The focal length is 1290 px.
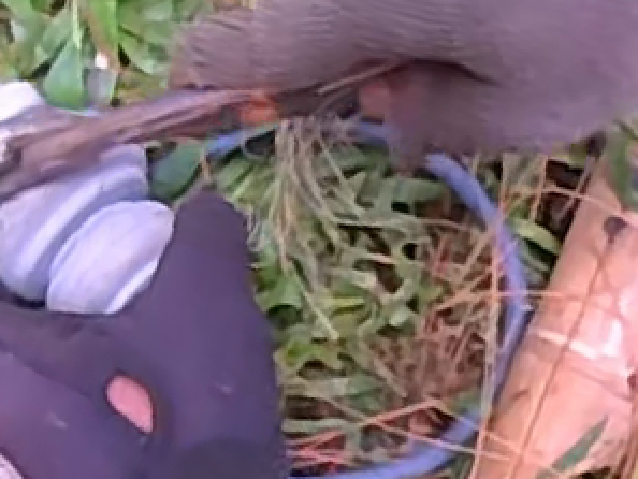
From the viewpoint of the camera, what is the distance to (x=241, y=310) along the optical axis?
41.9 centimetres

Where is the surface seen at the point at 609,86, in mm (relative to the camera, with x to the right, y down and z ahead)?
(80, -42, 359)

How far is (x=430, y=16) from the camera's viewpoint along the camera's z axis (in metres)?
0.354

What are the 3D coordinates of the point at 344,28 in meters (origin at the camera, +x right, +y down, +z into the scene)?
(0.007, -0.060, 0.368)

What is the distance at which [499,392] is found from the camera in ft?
1.604

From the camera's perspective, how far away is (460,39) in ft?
1.170

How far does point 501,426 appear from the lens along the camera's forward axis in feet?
1.556

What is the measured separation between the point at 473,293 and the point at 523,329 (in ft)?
0.080

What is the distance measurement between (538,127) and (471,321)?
0.145m

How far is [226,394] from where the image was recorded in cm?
40.3

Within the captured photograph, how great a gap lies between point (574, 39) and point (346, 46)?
66 mm

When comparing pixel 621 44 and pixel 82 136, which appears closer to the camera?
pixel 621 44

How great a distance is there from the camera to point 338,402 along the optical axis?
50.5 cm

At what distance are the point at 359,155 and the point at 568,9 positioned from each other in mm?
182

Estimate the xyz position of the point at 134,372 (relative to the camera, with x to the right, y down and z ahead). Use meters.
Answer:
(-0.057, 0.041, 0.401)

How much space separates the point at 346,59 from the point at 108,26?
0.521ft

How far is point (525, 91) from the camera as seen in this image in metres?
0.360

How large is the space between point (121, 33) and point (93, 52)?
0.014m

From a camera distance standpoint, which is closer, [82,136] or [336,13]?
[336,13]

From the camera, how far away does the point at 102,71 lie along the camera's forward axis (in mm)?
513
